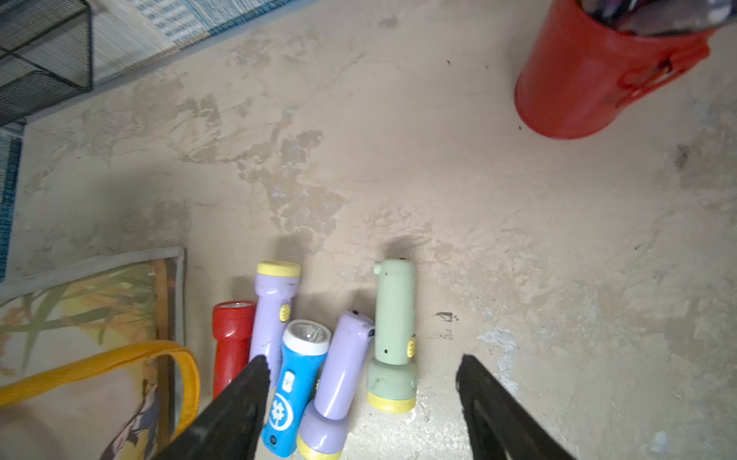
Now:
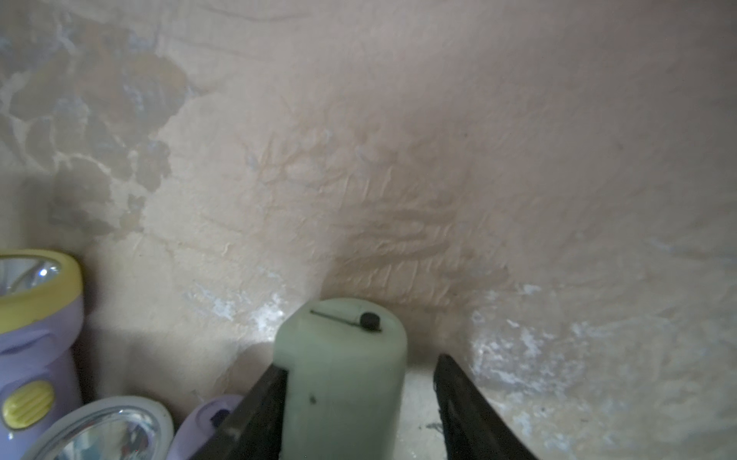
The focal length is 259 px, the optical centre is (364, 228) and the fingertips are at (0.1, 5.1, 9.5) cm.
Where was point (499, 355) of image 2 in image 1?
[455, 277]
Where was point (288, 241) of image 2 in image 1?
[376, 246]
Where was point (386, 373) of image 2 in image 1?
[409, 273]
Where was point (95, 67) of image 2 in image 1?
[314, 199]
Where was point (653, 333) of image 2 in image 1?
[505, 259]
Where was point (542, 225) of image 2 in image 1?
[459, 228]
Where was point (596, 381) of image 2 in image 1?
[492, 281]
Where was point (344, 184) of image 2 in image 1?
[395, 224]
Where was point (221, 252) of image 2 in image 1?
[352, 253]
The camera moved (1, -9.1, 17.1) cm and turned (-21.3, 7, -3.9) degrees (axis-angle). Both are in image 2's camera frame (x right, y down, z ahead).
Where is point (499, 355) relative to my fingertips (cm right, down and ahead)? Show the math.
In image 1: (455, 277)
Lens distortion: small
Without the rotation = (455, 277) rotated by (21.3, -7, 3.9) degrees = (420, 184)
Parallax in y = 184 - 355 = -171 px
Pixels from centre = 184 - 228 = -44 px
Depth = (focal length * move down - pixels from centre * move ahead) / parallax = (259 * (-9.1) - (-44) * 17.1) / (-171) = (-2356.9 - (-752.4)) / (-171) = -1604.5 / (-171) = 9.4 cm
Right of the camera ~ 4.9 cm
Down from the camera ~ 4.3 cm
Offset = (right, down, depth) - fingertips = (4.9, 4.3, 9.4) - (0.1, 5.1, 9.5) = (4.8, -0.8, -0.1) cm
Would closing now pinch that exact spot? maybe
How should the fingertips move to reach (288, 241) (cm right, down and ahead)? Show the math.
In image 1: (376, 246)
Lens distortion: small
Without the rotation = (376, 246) rotated by (21.3, -7, 3.9) degrees = (346, 147)
Parallax in y = 147 - 241 = -94 px
Pixels from centre = 147 - 228 = -81 px
Depth = (focal length * move down - pixels from centre * move ahead) / parallax = (259 * (-9.1) - (-81) * 17.1) / (-94) = (-2356.9 - (-1385.1)) / (-94) = -971.8 / (-94) = 10.3 cm
Right of the camera = (x - centre x) * depth / focal length = (288 - 364) * 10.3 / 259 = -3.0 cm
Down from the camera = (y - centre y) * depth / focal length = (241 - 228) * 10.3 / 259 = 0.5 cm
Offset = (right, down, depth) - fingertips = (-3.0, 0.5, 10.3) - (0.1, 5.1, 9.5) = (-3.1, -4.6, 0.8) cm
Would closing now pinch that exact spot? no
